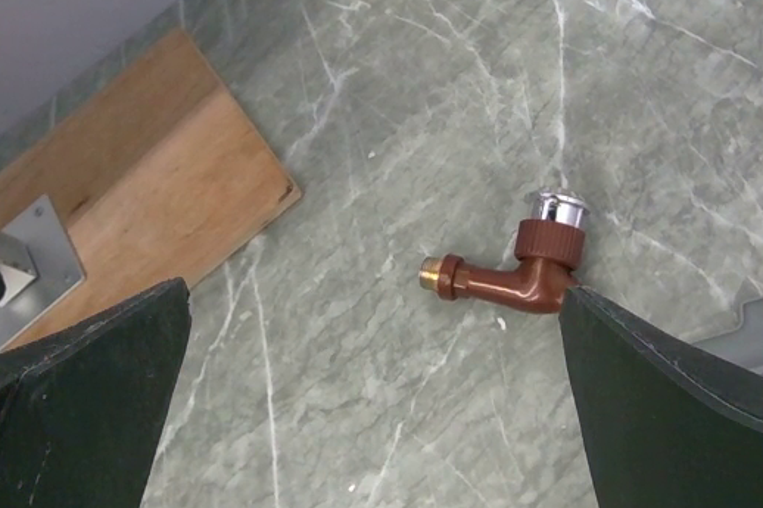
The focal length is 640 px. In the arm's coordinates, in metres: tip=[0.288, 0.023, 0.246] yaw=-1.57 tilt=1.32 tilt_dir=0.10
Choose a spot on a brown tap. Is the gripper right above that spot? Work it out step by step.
Brown tap: at (529, 287)
Spot straight below the gripper: (538, 423)
Error right in the picture ≈ 0.005 m
Error up in the picture ≈ 0.070 m
Picture right, in the arm's axes = (cos(yaw), sin(yaw)) = (cos(-1.57), sin(-1.57)) = (0.001, -1.000)
Picture up, in the arm's axes = (-sin(yaw), cos(yaw)) = (1.000, 0.001)
Move = error right * picture right + error up * picture up = 0.005 * (0.001, -1.000) + 0.070 * (1.000, 0.001) = (0.070, -0.005) m
New position = tip + move = (0.288, 0.023) + (0.070, -0.005) = (0.358, 0.018) m
Distance to move = sqrt(0.070^2 + (-0.005)^2) = 0.070 m
Lined up (within 0.02 m)? 0.070 >= 0.02, so no
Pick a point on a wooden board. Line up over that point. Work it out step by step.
Wooden board: at (165, 181)
Spot straight below the gripper: (538, 423)
Error right in the picture ≈ -0.265 m
Error up in the picture ≈ 0.186 m
Picture right, in the arm's axes = (cos(yaw), sin(yaw)) = (cos(-1.57), sin(-1.57)) = (0.001, -1.000)
Picture up, in the arm's axes = (-sin(yaw), cos(yaw)) = (1.000, 0.001)
Move = error right * picture right + error up * picture up = -0.265 * (0.001, -1.000) + 0.186 * (1.000, 0.001) = (0.186, 0.265) m
New position = tip + move = (0.288, 0.023) + (0.186, 0.265) = (0.474, 0.288) m
Distance to move = sqrt(0.186^2 + 0.265^2) = 0.324 m
Lined up before moving (within 0.02 m)? 0.324 >= 0.02, so no
